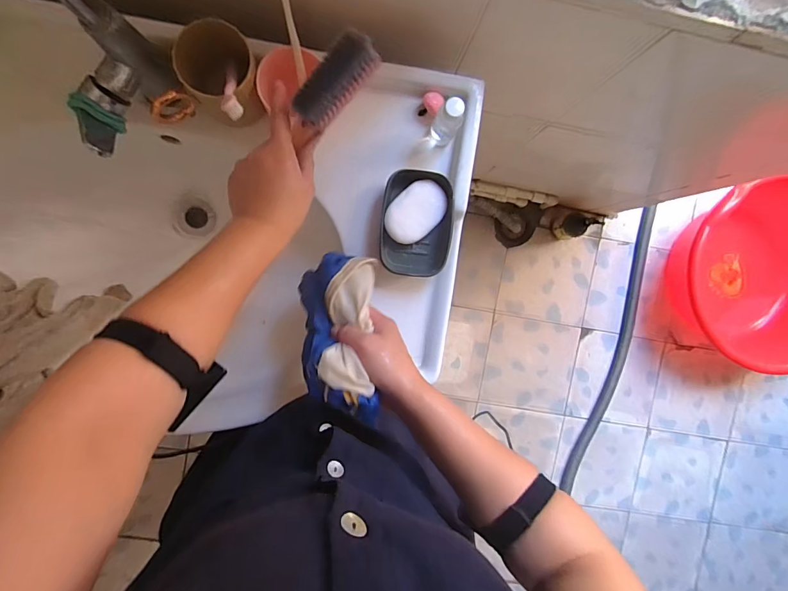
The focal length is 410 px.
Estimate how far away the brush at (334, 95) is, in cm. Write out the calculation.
Edges: (373, 44), (295, 140)
Physical span parallel to the image plane ≈ 11.7 cm
Span in the image = √((373 - 295)² + (140 - 44)²) = 124 px
Depth = focal length × physical span / span in the image = 410 × 11.7 / 124 = 38.7 cm
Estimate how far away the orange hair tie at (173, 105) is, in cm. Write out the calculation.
Edges: (150, 107), (195, 107)
Physical span parallel to the image plane ≈ 5.1 cm
Span in the image = 195 - 150 = 45 px
Depth = focal length × physical span / span in the image = 410 × 5.1 / 45 = 46.5 cm
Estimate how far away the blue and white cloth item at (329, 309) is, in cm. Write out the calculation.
Edges: (337, 253), (340, 409)
Physical span parallel to the image plane ≈ 17.0 cm
Span in the image = √((340 - 337)² + (409 - 253)²) = 156 px
Depth = focal length × physical span / span in the image = 410 × 17.0 / 156 = 44.7 cm
